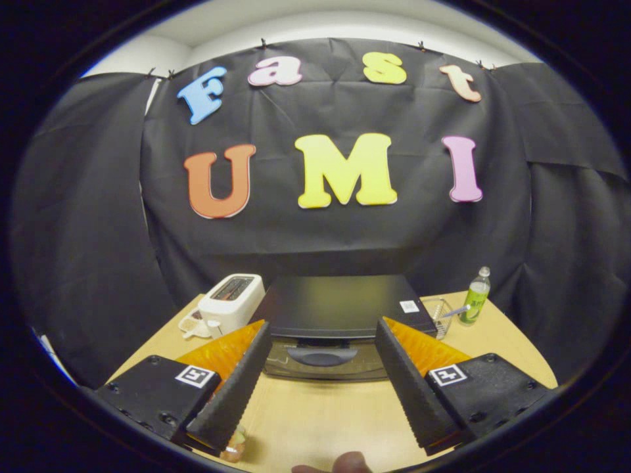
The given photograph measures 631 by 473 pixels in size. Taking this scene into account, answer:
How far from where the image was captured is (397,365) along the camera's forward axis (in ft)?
0.283

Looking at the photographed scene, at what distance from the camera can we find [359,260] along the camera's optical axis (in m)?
0.726

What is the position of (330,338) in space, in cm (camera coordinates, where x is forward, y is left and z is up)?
(28.6, -2.1, -17.8)

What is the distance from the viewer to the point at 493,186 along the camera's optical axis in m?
0.623

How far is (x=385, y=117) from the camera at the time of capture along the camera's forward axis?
646mm

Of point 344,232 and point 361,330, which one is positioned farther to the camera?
point 344,232

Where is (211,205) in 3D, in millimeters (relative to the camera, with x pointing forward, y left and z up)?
(725, 393, 136)

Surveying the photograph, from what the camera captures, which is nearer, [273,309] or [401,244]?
[273,309]

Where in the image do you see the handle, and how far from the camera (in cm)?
[322,357], 26.4 cm

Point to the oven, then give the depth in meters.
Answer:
(336, 312), 0.352 meters

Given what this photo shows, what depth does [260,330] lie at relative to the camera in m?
0.125

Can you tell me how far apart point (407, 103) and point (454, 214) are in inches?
21.52

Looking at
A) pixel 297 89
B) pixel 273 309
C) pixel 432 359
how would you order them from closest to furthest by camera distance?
pixel 432 359 < pixel 273 309 < pixel 297 89

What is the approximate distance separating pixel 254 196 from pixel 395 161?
522mm

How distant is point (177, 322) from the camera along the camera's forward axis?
1.741 feet

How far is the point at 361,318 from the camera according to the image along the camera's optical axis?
1.079 ft

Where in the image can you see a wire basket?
(439, 316)

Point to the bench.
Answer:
[319, 414]

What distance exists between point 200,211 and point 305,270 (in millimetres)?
481

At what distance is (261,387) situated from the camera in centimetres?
32.9

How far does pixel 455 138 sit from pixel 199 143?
1035 millimetres
